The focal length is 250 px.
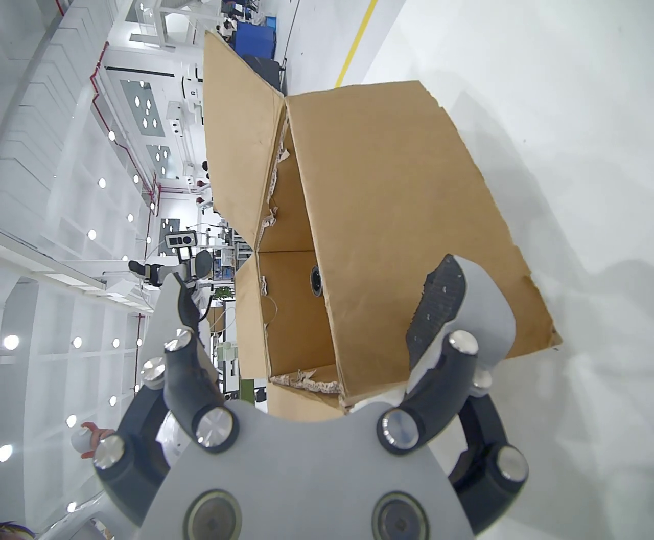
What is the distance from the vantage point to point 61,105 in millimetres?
3655

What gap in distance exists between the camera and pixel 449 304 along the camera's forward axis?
0.270ft

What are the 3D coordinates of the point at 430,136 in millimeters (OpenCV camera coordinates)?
(88, -94, 181)

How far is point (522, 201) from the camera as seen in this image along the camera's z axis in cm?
17.6

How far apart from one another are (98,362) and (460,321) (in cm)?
762.6

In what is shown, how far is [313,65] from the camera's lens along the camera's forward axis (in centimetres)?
238.4

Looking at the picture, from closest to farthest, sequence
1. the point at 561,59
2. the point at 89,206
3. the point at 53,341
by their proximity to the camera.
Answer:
the point at 561,59, the point at 53,341, the point at 89,206

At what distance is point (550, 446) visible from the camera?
15.5cm

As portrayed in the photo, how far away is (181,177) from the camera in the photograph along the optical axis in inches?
252.51

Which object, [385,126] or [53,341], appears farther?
[53,341]

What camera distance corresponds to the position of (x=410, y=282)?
0.460ft

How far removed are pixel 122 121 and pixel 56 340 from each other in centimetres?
499.1

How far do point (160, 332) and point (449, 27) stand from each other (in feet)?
1.139

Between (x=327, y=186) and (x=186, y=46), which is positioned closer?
(x=327, y=186)

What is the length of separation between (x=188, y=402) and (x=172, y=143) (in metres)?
7.610

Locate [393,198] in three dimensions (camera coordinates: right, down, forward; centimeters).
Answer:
(5.0, -4.0, 15.9)

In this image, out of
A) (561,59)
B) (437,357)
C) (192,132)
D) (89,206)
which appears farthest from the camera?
(192,132)

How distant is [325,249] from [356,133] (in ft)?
0.309

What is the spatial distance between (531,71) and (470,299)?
0.203 m

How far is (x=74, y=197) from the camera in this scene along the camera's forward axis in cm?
449.9

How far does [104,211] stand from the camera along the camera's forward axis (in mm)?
5479

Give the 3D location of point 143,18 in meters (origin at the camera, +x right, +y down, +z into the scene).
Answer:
(-3.395, -4.758, 4.322)

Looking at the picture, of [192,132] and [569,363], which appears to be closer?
[569,363]
